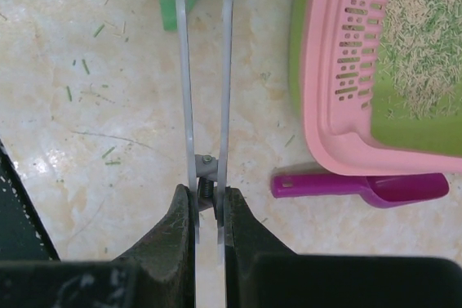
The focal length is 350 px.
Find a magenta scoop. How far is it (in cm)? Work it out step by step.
Location: (370, 187)
Endpoints: (271, 189), (448, 191)
Size in the image = √((448 − 271)² + (191 − 189)²) = 177 px
Physical size ≈ 22.2 cm
Depth = focal length × physical size ÷ size in the image = 350 × 22.2 ÷ 177 = 43.9 cm
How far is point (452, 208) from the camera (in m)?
0.543
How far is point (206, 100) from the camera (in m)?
0.372
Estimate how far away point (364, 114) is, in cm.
32.2
